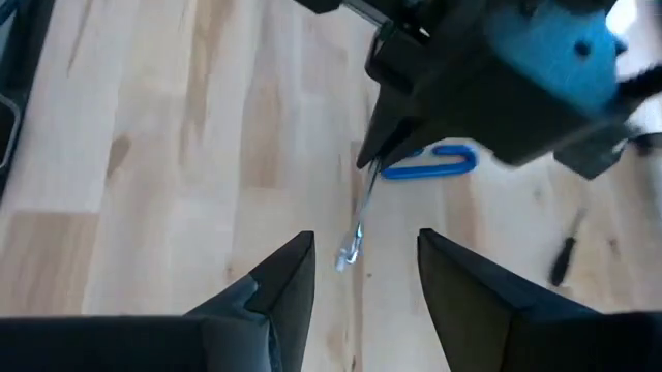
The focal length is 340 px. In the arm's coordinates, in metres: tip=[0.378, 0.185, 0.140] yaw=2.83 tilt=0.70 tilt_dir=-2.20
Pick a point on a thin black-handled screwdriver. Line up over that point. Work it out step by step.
Thin black-handled screwdriver: at (564, 257)
Going straight down, the gripper lands at: (300, 269)
Error right in the picture ≈ 0.257 m
Error up in the picture ≈ 0.014 m
Picture right, in the arm's axes = (cos(yaw), sin(yaw)) = (cos(2.83), sin(2.83)) = (-0.952, 0.307)
Picture up, in the arm's axes = (-sin(yaw), cos(yaw)) = (-0.307, -0.952)
Move = error right × picture right + error up × picture up = 0.257 × (-0.952, 0.307) + 0.014 × (-0.307, -0.952) = (-0.249, 0.066) m
New position = tip + move = (0.378, 0.185) + (-0.249, 0.066) = (0.129, 0.251) m
Length of the move = √((-0.249)² + 0.066²) = 0.258 m
Lined up before moving (within 0.02 m)? 0.258 ≥ 0.02, so no
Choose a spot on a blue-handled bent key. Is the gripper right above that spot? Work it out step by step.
Blue-handled bent key: at (429, 163)
Going straight down, the gripper lands at: (300, 269)
Error right in the picture ≈ 0.116 m
Error up in the picture ≈ 0.095 m
Picture right, in the arm's axes = (cos(yaw), sin(yaw)) = (cos(2.83), sin(2.83)) = (-0.952, 0.307)
Picture up, in the arm's axes = (-sin(yaw), cos(yaw)) = (-0.307, -0.952)
Move = error right × picture right + error up × picture up = 0.116 × (-0.952, 0.307) + 0.095 × (-0.307, -0.952) = (-0.140, -0.055) m
New position = tip + move = (0.378, 0.185) + (-0.140, -0.055) = (0.238, 0.130) m
Length of the move = √((-0.140)² + (-0.055)²) = 0.150 m
Lined up (within 0.02 m)? 0.150 ≥ 0.02, so no
